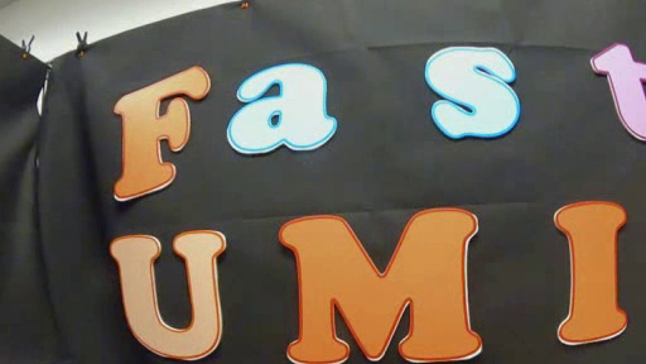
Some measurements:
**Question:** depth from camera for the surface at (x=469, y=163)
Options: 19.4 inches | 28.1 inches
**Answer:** 28.1 inches

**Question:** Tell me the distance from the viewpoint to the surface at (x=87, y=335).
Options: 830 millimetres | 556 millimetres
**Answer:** 830 millimetres

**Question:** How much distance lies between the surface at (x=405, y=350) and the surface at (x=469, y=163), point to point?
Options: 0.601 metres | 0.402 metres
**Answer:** 0.402 metres

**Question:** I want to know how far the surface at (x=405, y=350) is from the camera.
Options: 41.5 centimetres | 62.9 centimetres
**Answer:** 62.9 centimetres

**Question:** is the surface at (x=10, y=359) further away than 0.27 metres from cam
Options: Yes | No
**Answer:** Yes

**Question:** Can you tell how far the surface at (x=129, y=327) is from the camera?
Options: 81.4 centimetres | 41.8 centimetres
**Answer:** 81.4 centimetres

